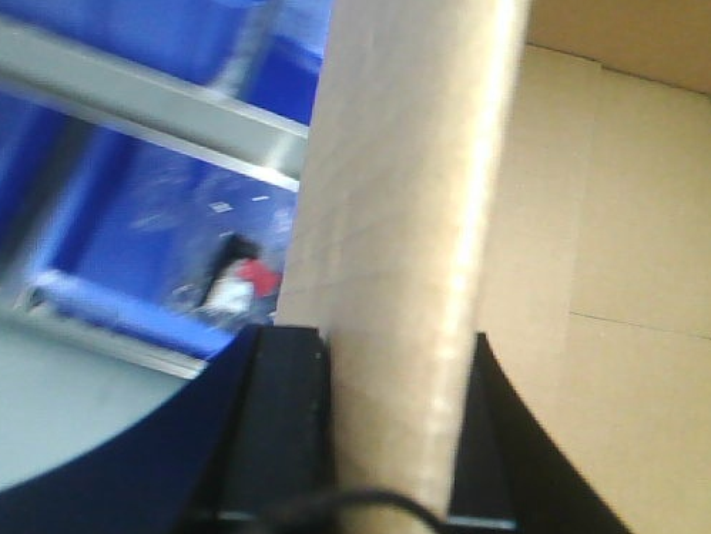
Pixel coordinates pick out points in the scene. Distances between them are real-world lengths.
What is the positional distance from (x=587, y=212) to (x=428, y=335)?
0.277 metres

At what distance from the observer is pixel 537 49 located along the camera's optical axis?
1.170ft

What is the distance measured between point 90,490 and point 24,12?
54.9cm

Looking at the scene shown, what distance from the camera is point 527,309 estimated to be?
0.334 meters

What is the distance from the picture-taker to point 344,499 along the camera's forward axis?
3.39 inches

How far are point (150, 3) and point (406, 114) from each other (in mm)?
431

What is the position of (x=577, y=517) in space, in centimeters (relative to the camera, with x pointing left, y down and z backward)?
(-2.3, 2.6, -7.7)

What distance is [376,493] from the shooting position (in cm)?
8.4

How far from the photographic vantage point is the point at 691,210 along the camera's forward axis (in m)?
0.339

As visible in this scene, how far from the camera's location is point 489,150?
0.085 m

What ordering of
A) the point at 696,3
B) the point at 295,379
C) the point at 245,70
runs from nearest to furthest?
1. the point at 295,379
2. the point at 696,3
3. the point at 245,70

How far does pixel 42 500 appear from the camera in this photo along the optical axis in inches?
2.66

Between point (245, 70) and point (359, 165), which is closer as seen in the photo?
point (359, 165)

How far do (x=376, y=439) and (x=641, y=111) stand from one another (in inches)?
12.26

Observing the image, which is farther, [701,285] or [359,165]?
[701,285]

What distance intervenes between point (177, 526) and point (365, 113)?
8.0cm

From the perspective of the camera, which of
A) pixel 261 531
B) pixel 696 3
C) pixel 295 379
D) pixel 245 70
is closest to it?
pixel 261 531

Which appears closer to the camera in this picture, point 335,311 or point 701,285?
point 335,311

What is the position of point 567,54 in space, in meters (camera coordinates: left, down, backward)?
(-0.107, -0.107, -0.351)

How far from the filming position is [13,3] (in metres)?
0.516

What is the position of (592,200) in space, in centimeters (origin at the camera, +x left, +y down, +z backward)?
(-11.3, -3.2, -33.9)

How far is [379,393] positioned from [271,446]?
0.015 m

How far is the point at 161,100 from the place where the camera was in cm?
57.3
